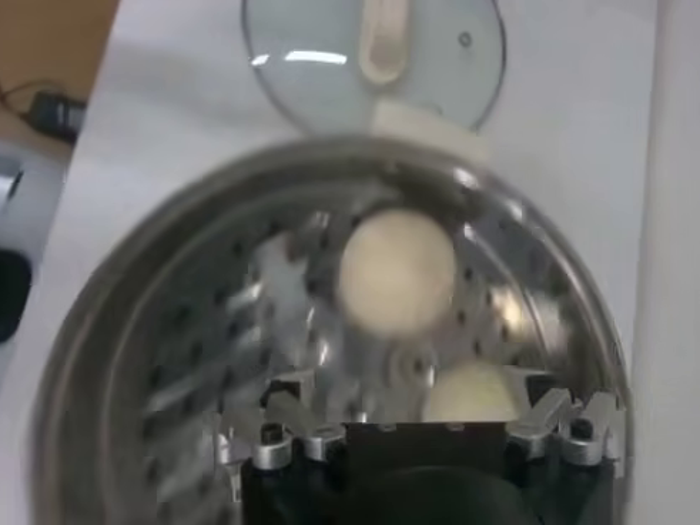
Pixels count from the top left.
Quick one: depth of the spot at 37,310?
42.7 cm.

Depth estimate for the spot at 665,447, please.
45.8 cm.

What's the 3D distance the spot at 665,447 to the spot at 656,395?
5.2 cm.

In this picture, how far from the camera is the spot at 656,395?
46.7 cm.

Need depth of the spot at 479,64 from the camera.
50.4 cm.

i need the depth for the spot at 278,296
29.7 cm.

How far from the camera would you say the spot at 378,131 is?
27.7 cm.

